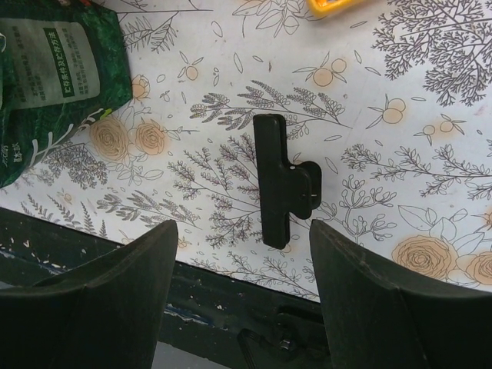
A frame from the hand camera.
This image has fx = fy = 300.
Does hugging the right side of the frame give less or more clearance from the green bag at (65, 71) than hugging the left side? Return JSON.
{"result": "more"}
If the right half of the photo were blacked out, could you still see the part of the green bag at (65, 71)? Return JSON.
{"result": "yes"}
